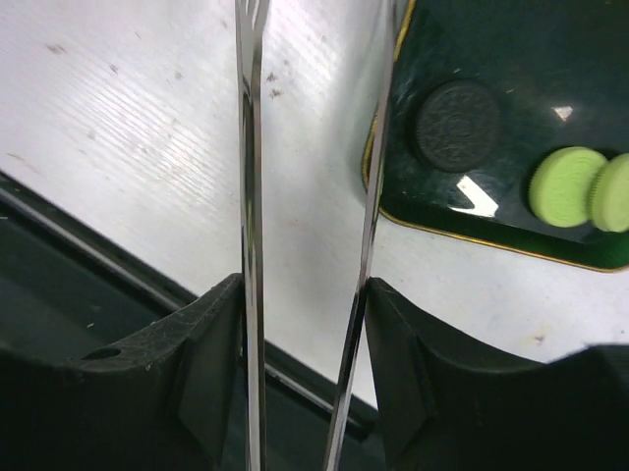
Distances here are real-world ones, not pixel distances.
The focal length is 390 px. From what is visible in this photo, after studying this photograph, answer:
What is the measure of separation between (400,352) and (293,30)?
0.16 m

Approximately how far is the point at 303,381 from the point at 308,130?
0.513 feet

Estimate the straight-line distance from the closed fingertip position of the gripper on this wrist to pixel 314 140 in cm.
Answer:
8.3

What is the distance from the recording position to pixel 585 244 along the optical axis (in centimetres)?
23.0

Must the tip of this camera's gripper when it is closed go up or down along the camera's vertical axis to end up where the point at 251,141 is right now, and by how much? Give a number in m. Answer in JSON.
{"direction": "up", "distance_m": 0.065}

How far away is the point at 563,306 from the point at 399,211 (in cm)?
14.2

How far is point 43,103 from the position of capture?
0.18 metres

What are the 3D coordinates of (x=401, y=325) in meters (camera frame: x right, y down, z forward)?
(0.021, 0.022, 0.093)

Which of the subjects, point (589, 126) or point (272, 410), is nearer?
point (589, 126)

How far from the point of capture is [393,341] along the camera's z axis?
9.4cm

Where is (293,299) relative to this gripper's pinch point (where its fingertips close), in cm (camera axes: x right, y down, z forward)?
(-0.8, 2.0, 7.7)

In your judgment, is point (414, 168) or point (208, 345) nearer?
point (208, 345)

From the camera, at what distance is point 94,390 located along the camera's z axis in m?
0.05

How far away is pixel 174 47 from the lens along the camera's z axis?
0.582 feet

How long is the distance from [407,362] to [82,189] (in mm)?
184

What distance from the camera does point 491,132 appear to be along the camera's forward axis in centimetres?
19.0

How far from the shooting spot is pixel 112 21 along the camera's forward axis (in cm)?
17.1

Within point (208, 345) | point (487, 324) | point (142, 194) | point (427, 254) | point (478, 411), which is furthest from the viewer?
point (487, 324)

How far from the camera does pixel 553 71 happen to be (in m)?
0.20

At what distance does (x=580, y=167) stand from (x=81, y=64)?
0.26 m

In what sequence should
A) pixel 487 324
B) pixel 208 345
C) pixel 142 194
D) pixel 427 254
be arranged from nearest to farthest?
pixel 208 345 < pixel 142 194 < pixel 427 254 < pixel 487 324

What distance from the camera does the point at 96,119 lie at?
0.18m

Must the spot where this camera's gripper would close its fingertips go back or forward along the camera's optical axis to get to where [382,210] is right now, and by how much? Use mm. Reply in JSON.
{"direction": "forward", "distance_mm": 43}

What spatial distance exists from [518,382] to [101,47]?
20.5 centimetres

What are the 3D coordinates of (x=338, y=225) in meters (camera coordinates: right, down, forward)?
(0.014, -0.005, 0.214)

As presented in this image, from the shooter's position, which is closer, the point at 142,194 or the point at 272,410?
the point at 142,194

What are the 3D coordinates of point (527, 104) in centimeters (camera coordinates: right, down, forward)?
(11.2, -6.8, 20.0)
